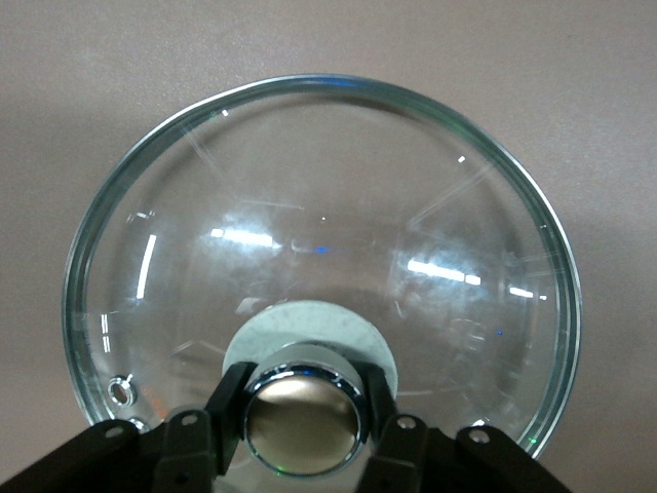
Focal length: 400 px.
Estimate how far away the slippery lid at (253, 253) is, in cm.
19.7
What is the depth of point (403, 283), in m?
0.207
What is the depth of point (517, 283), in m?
0.204
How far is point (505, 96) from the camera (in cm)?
18.2
